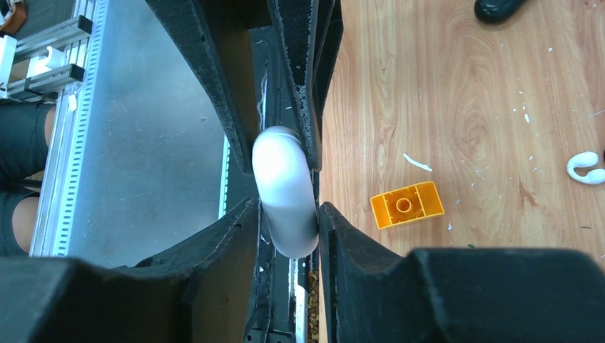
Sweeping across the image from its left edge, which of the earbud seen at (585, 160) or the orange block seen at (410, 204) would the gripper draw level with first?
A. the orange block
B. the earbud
A
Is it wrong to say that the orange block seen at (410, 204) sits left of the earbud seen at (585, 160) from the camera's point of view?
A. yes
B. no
B
